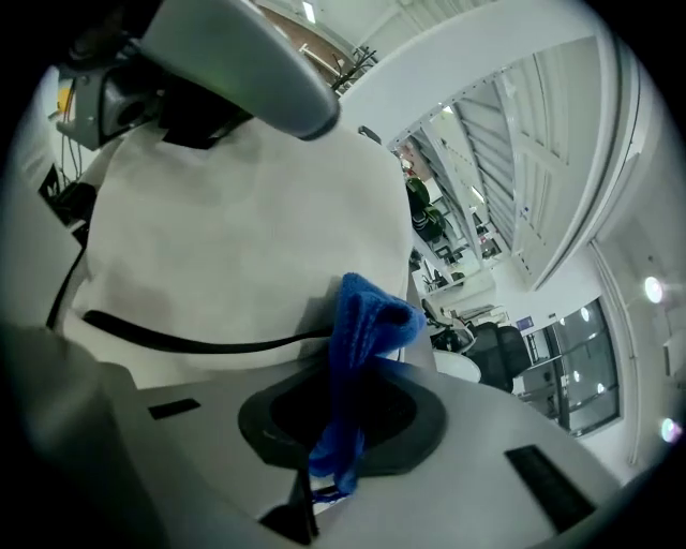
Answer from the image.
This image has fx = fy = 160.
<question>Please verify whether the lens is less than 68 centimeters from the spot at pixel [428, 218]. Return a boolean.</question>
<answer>False</answer>
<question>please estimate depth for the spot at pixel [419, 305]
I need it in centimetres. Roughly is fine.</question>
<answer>52 centimeters</answer>
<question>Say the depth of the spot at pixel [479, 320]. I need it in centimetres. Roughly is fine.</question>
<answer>365 centimeters</answer>
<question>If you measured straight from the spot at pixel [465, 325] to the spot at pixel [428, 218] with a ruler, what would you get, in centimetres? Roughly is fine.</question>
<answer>83 centimeters</answer>
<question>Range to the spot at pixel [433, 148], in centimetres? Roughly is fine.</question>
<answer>57 centimeters</answer>
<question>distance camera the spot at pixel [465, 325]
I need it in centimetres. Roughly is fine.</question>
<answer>82 centimeters</answer>
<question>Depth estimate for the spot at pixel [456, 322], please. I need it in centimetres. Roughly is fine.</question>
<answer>85 centimeters</answer>
